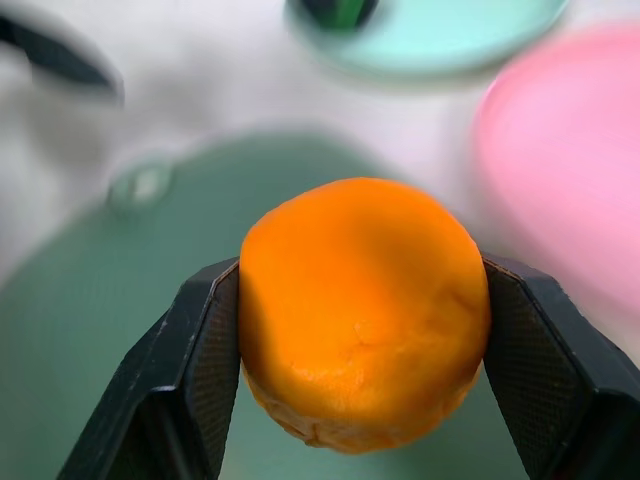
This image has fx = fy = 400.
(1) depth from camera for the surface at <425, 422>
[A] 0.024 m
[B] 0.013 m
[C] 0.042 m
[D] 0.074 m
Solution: D
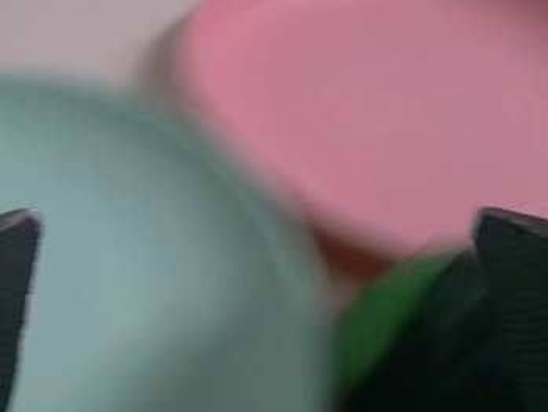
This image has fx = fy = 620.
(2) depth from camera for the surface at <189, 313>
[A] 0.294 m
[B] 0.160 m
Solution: B
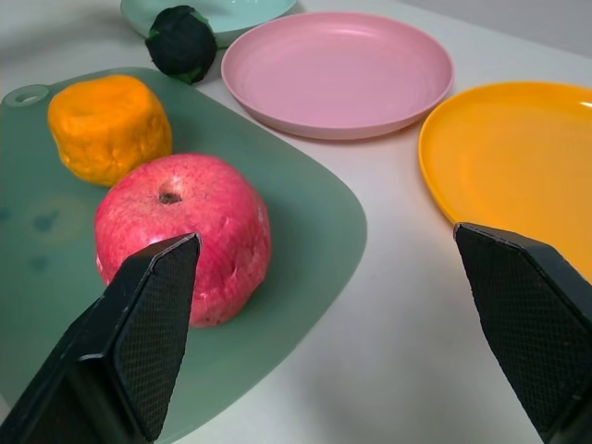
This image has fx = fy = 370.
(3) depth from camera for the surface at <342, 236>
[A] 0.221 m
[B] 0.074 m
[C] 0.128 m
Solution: A
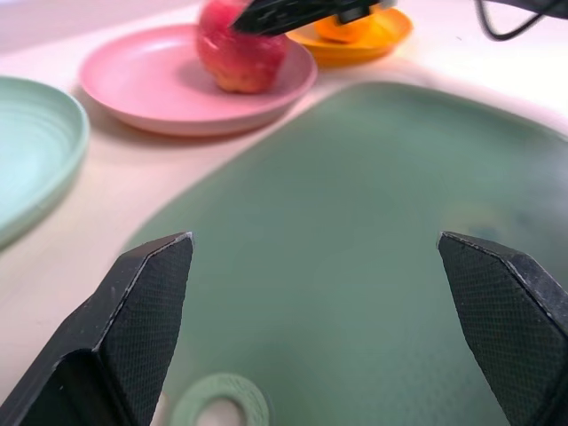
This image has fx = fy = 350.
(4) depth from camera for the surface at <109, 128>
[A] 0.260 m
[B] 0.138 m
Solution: A
